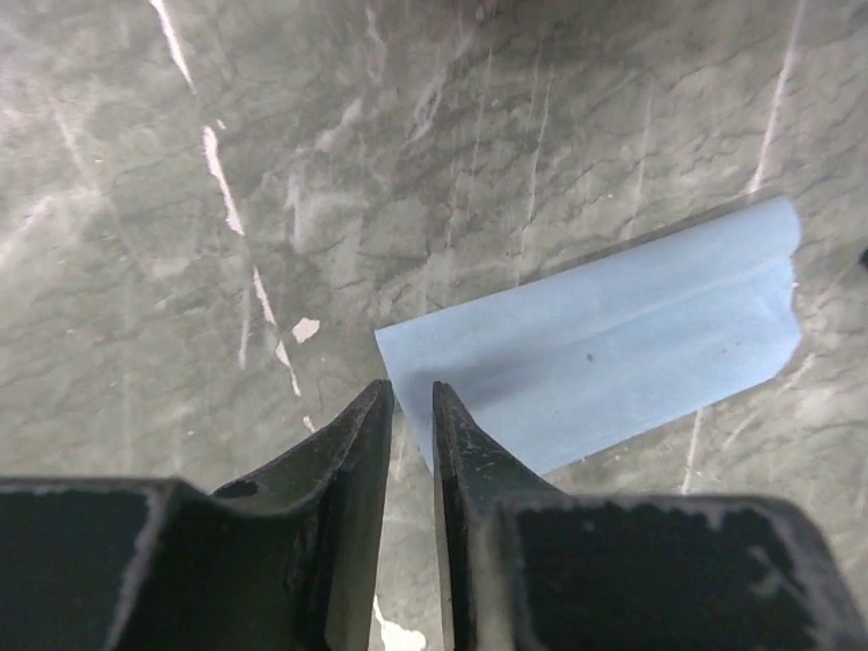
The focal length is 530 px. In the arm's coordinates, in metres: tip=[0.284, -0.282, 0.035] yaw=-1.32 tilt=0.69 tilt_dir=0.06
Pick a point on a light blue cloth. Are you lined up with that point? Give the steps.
Light blue cloth: at (577, 360)
Going straight down, the gripper lands at: (426, 373)
Gap right in the image ≈ 0.051 m
Gap up in the image ≈ 0.002 m
Image right, in the arm's axes = (cos(yaw), sin(yaw)) = (cos(-1.32), sin(-1.32)) = (0.248, -0.969)
Image up, in the arm's axes = (-sin(yaw), cos(yaw)) = (0.969, 0.248)
Move = gap right × image right + gap up × image up = 0.051 × (0.248, -0.969) + 0.002 × (0.969, 0.248) = (0.015, -0.049) m
New position = tip + move = (0.284, -0.282) + (0.015, -0.049) = (0.299, -0.331) m
Length of the move = √(0.015² + (-0.049)²) = 0.051 m
Lined up (within 0.02 m)? 0.051 ≥ 0.02, so no
